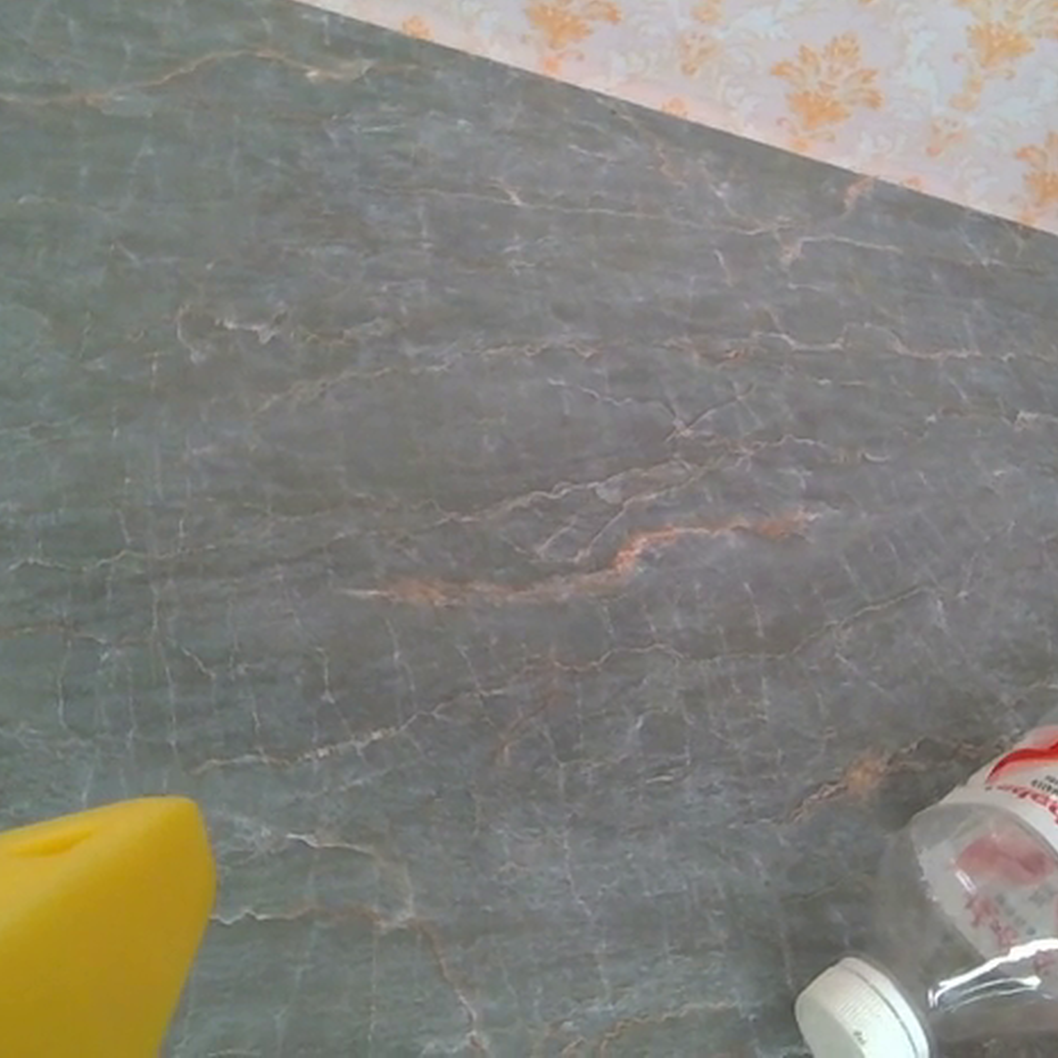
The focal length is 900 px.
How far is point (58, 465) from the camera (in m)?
0.293
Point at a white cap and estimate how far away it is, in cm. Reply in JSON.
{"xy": [852, 1013], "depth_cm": 22.3}
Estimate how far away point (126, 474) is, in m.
0.297
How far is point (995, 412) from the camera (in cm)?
42.3
